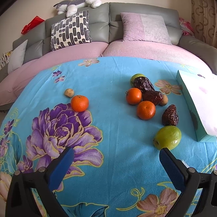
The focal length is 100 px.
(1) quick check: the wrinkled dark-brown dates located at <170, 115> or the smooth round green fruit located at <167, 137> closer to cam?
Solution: The smooth round green fruit.
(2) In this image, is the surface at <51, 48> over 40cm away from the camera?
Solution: Yep.
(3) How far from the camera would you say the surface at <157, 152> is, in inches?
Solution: 5.4in.
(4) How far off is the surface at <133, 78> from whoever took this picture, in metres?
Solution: 0.244m.
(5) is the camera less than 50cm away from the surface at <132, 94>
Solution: Yep.
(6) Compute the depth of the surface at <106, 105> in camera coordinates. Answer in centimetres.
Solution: 21.7cm.
